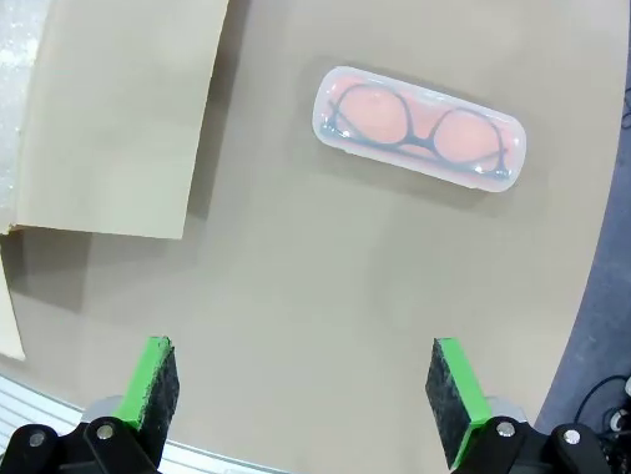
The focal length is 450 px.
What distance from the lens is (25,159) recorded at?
262mm

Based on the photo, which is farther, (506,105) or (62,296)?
(62,296)

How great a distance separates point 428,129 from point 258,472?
48.9 centimetres

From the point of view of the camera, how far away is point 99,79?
0.272m

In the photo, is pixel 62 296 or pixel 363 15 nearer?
pixel 363 15

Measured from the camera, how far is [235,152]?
0.349 m

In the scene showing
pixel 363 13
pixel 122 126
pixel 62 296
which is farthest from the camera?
pixel 62 296

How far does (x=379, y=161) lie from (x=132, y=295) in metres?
0.238

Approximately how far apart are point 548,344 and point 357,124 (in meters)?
0.255

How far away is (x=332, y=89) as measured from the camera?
1.084ft

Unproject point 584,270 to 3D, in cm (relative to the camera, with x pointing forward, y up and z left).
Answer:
(34.8, -2.9, -23.7)

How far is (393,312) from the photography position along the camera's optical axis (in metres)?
0.361

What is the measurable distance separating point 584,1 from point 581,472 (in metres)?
0.400

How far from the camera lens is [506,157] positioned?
0.332 metres

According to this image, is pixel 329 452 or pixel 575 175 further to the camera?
pixel 329 452

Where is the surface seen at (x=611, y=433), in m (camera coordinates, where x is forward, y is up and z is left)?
(1.240, -0.695, -1.048)

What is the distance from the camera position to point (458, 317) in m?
0.359

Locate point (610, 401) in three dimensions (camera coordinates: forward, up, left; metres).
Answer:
(1.259, -0.572, -1.029)

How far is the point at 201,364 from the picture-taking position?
1.235 ft

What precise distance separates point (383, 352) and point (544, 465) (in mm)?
286

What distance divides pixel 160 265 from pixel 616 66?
44.2 centimetres

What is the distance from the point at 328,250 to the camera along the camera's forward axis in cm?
35.6

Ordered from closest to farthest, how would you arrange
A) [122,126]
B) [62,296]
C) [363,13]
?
[122,126] < [363,13] < [62,296]
